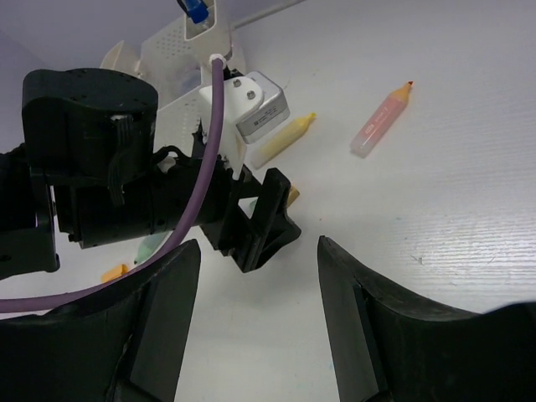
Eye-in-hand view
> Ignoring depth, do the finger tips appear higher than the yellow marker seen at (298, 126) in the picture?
no
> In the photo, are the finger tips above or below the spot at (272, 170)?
below
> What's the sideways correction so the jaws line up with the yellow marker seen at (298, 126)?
right: 0.044 m
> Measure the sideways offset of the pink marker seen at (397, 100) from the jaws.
right: 0.150 m
